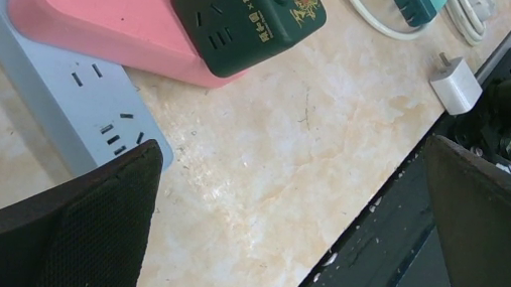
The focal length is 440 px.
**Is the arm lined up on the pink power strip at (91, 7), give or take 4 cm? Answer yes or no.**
No.

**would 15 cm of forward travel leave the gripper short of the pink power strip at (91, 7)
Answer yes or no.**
No.

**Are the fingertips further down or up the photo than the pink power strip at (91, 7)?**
Down.

